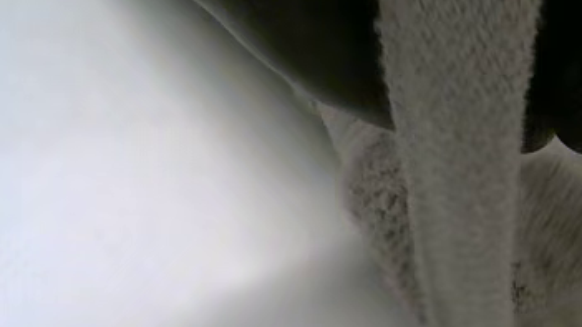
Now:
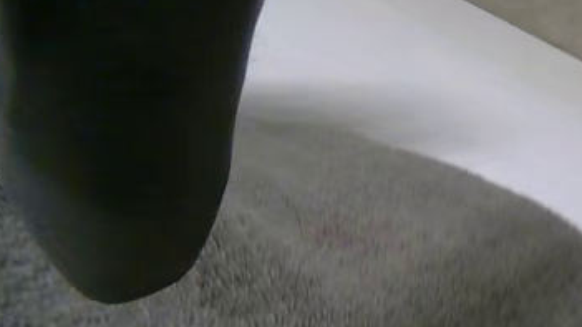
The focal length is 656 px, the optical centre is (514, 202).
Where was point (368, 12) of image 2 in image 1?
out of view
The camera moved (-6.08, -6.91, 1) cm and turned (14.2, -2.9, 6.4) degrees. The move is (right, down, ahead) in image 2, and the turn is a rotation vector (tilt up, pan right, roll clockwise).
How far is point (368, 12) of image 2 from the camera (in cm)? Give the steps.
Same point in image 1: out of view, so can't triangulate
Estimated depth ≈ 67.7 cm
